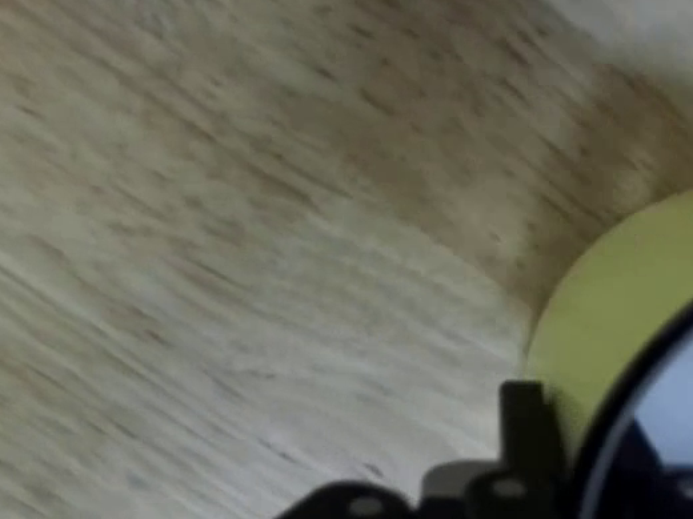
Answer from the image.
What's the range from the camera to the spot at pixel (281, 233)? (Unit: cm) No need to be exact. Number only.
21
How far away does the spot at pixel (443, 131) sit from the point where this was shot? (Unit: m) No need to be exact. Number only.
0.20
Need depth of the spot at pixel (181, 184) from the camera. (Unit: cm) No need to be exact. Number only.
21
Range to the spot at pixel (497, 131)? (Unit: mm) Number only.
204
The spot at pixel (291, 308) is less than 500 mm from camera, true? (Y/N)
Y.
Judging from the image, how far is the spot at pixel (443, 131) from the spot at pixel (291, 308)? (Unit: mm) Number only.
50
